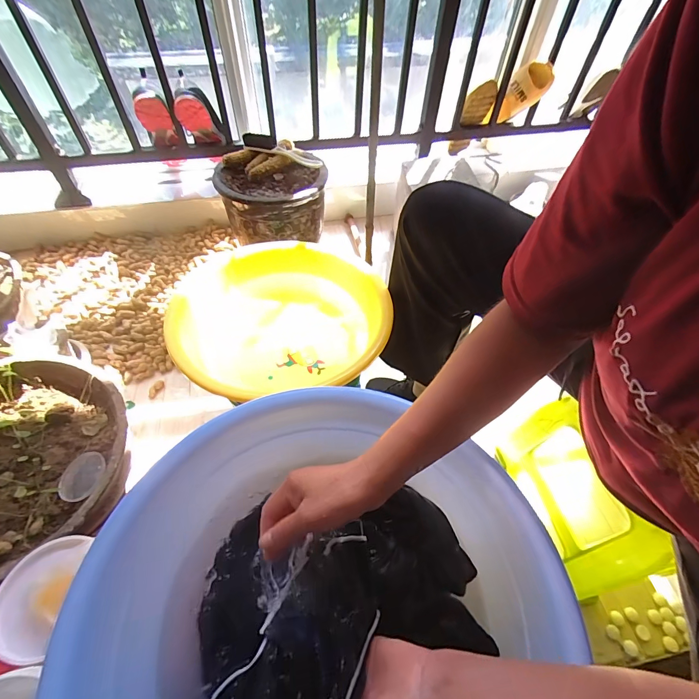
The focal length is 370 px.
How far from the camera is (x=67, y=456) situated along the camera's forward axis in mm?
589

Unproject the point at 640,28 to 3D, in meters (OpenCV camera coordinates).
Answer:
(0.851, -0.940, 1.075)

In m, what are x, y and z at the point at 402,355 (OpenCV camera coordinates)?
(0.096, 0.012, 0.667)

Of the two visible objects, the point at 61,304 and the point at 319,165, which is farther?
the point at 61,304

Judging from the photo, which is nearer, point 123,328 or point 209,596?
point 209,596

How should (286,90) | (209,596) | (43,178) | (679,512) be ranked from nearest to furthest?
(679,512), (209,596), (43,178), (286,90)

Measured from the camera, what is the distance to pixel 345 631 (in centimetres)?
30.1

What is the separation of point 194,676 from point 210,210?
4.022ft

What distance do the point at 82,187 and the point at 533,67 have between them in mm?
1387

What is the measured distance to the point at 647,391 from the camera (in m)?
0.215

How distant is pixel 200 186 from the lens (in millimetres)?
1234

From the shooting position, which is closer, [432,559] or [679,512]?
[679,512]

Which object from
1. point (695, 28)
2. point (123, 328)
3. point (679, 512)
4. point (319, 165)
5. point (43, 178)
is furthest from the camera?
point (43, 178)

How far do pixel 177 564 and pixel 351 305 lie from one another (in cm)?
45.2

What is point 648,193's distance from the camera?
18.4 centimetres

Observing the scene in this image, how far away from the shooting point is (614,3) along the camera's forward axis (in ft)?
3.284

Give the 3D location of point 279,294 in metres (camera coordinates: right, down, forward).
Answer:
(-0.131, -0.103, 0.687)

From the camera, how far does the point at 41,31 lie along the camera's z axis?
2.724 ft

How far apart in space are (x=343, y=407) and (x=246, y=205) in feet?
1.841

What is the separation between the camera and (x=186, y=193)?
1245 millimetres

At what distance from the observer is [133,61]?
1.279m

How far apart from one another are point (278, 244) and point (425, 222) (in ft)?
1.036

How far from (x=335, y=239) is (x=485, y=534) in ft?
3.559
